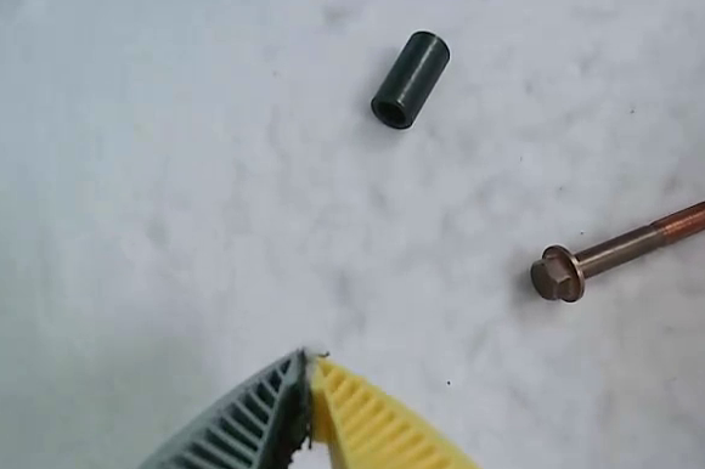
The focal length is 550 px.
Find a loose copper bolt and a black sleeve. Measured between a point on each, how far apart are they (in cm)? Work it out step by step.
Loose copper bolt: pixel (625, 249), depth: about 17.5 cm
Black sleeve: pixel (409, 79), depth: about 18.9 cm
Difference in the image plane: about 8.8 cm
Depth difference = 18.9 - 17.5 = 1.4 cm
Total distance = sqrt(difference in the image plane^2 + depth difference^2) = sqrt(8.8^2 + 1.4^2) = 8.9 cm
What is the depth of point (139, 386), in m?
0.176
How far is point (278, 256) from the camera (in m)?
0.186
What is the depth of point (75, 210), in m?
0.189
